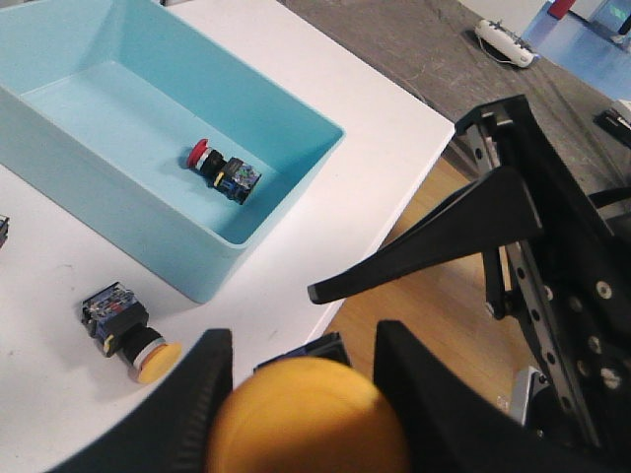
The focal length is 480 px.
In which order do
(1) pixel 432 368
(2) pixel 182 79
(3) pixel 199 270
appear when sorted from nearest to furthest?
(1) pixel 432 368 → (3) pixel 199 270 → (2) pixel 182 79

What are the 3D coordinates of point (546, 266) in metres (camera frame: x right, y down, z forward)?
(0.081, 0.018, 0.172)

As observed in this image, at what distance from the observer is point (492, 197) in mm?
163

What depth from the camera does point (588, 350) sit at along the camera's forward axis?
0.167m

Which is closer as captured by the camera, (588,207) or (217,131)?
(588,207)

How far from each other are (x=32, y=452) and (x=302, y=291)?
0.861ft

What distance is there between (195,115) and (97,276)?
259 mm

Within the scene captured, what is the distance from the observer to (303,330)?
47.2 cm

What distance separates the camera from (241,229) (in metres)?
0.517

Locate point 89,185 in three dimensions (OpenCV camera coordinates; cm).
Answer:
(-19.0, -2.5, 40.8)

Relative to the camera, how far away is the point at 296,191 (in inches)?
19.22

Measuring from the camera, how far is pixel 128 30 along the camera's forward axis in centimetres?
58.3

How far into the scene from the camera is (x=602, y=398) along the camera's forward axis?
0.548ft

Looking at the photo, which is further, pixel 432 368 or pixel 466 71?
pixel 466 71

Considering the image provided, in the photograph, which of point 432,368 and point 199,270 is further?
point 199,270

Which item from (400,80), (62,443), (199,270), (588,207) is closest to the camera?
(588,207)

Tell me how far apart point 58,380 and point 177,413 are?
337mm

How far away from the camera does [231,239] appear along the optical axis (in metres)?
0.501

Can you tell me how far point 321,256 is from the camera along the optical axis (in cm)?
54.4

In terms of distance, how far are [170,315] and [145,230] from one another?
0.257 feet

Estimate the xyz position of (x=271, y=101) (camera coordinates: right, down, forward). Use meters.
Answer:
(-0.052, -0.133, 0.571)

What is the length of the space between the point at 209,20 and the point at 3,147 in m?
0.425

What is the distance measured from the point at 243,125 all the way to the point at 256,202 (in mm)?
106
